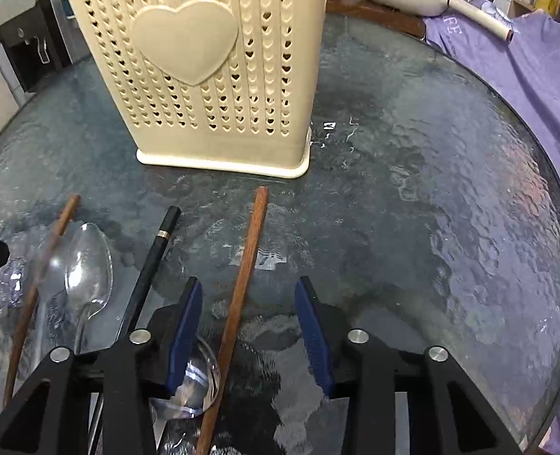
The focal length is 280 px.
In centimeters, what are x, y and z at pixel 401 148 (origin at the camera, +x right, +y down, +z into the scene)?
(10.6, -6.5, 21.8)

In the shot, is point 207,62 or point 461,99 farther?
point 461,99

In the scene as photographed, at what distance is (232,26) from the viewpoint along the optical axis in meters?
0.103

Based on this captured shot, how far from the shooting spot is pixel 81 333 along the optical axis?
12.8 cm

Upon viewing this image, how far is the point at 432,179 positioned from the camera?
202 mm

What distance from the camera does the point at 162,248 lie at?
0.515 feet

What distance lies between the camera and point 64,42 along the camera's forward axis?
1.599 feet

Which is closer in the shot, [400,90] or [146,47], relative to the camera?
[146,47]

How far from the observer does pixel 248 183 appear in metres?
0.191

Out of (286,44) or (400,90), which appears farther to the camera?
(400,90)

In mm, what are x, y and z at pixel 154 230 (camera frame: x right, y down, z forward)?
(-81, 3, 169)

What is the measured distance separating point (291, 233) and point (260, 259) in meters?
0.026

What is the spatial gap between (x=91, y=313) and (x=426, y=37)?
2.610 ft

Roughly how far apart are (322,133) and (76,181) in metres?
0.215

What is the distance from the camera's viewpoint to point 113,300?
14.2 centimetres

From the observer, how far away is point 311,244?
0.168 m

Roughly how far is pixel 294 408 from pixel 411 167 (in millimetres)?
191
